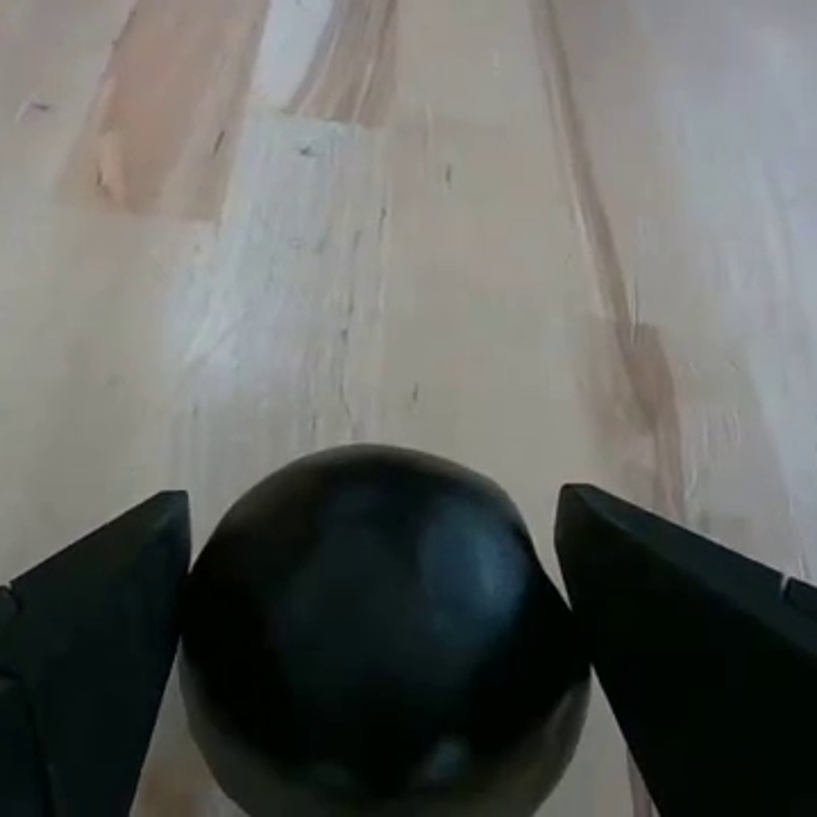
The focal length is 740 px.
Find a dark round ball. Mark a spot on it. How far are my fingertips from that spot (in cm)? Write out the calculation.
Where the fingertips would meet: at (392, 528), depth: about 10.9 cm
Dark round ball: at (386, 659), depth: about 8.5 cm
Ahead = object depth - fingertip depth = 8.5 - 10.9 = -2.4 cm
Right of the fingertips: about -0.3 cm
Down from the fingertips: about 1.1 cm
Total distance = sqrt(ahead^2 + right^2 + down^2) = sqrt((-2.4)^2 + (-0.3)^2 + 1.1^2) = 2.7 cm
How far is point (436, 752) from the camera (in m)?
0.08
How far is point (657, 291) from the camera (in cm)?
18.6
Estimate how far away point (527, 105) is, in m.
0.23
